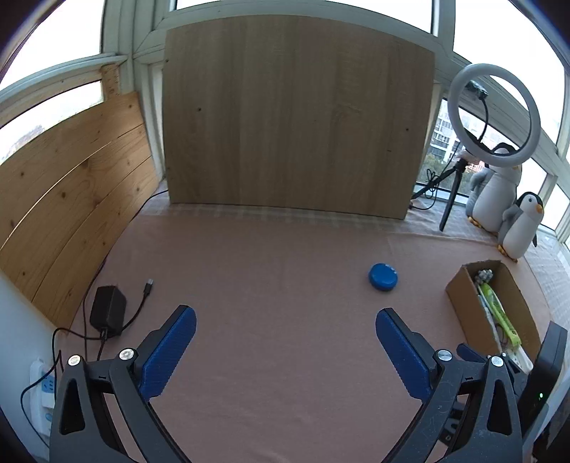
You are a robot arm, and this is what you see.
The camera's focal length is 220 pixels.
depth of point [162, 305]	0.27 metres
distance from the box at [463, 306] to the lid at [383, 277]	0.16 metres
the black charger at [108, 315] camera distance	0.21 metres
